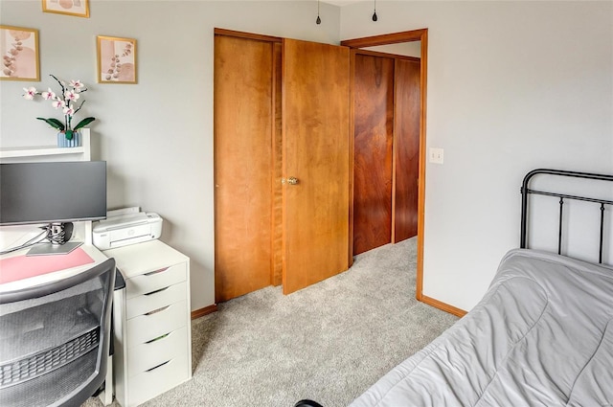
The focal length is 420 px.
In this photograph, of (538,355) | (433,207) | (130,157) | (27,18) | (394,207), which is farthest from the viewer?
(394,207)

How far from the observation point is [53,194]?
202 cm

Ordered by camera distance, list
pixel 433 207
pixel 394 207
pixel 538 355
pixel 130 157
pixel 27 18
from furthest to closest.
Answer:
1. pixel 394 207
2. pixel 433 207
3. pixel 130 157
4. pixel 27 18
5. pixel 538 355

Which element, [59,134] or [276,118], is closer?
[59,134]

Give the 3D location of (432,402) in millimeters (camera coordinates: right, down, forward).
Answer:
(362, 572, 1213)

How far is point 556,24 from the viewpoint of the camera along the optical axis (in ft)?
7.64

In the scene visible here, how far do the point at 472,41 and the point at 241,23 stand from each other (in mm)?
1533

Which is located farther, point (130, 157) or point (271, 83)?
point (271, 83)

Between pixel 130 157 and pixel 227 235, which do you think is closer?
pixel 130 157

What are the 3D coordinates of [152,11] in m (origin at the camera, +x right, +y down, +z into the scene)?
(-0.90, -1.13, 2.47)

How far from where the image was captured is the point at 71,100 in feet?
7.14

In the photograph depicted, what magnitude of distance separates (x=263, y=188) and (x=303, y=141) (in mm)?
473

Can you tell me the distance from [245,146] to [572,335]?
2.29 m

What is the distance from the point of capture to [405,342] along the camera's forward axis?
2.62 m

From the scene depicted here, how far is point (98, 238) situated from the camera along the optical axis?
2.18 meters

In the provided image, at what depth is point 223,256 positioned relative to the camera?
123 inches

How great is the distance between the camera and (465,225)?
9.46ft

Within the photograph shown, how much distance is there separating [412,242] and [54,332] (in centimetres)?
384

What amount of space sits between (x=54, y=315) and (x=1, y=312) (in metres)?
0.17

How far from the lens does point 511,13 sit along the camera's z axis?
98.3 inches

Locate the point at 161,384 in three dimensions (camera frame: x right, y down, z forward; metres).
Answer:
(-0.73, 0.91, 2.12)

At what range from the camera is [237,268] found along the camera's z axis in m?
3.22

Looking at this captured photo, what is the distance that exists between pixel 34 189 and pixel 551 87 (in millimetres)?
2743
